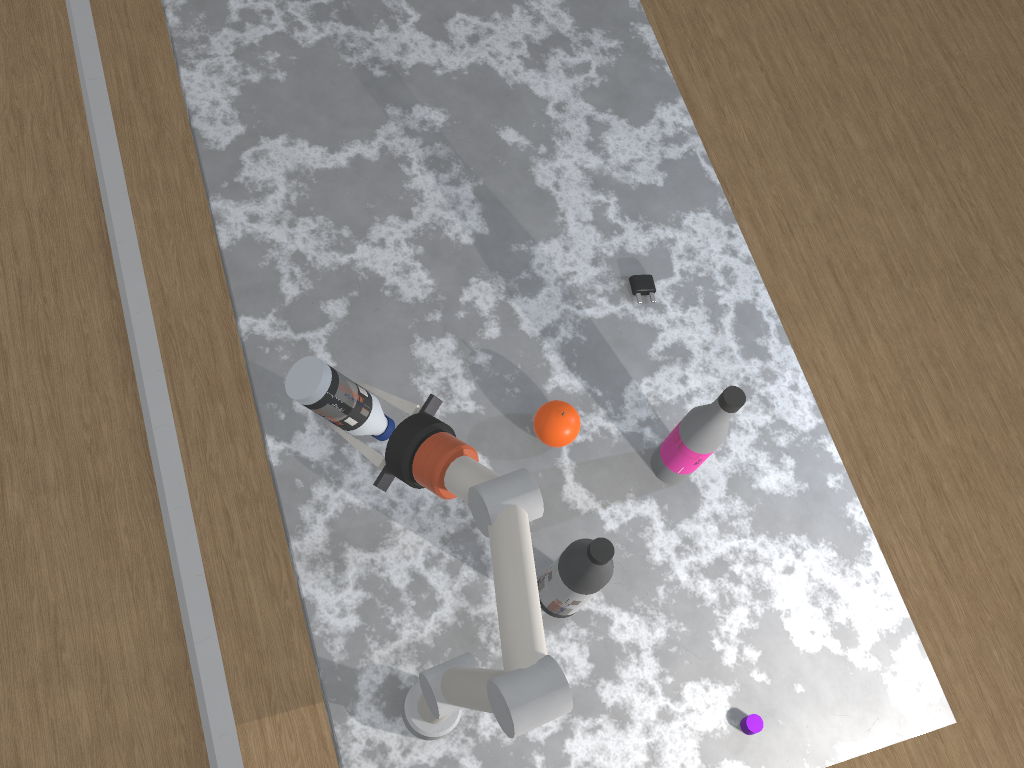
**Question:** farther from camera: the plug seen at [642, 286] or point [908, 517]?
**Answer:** Point [908, 517] is further away.

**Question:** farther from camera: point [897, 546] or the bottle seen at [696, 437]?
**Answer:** Point [897, 546] is further away.

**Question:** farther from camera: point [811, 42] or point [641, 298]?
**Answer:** Point [811, 42] is further away.

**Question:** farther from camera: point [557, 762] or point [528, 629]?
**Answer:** Point [557, 762] is further away.

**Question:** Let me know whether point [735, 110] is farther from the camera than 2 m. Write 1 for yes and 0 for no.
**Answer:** 1

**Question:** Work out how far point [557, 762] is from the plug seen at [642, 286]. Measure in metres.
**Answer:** It's about 0.71 m.

